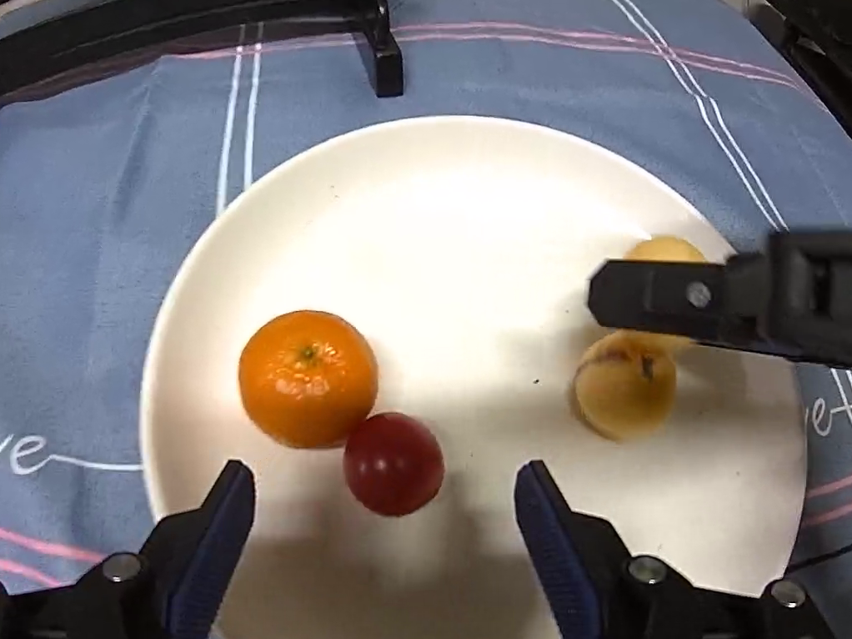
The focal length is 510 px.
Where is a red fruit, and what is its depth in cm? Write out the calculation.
Location: (393, 464)
Edge pixels: (358, 429), (430, 501)
Size in the image = sqrt((430 - 358)^2 + (501 - 429)^2) = 102 px
Real size: about 3.2 cm
Depth = focal length * real size / size in the image = 510 * 3.2 / 102 = 16.0 cm
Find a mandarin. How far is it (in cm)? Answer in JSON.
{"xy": [308, 379], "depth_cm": 15.1}
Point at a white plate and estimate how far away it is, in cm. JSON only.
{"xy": [425, 224], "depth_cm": 22.1}
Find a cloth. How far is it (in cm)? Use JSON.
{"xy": [8, 308], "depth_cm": 20.3}
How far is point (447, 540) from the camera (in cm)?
16.5
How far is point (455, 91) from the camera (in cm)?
28.6
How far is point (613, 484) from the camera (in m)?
0.17
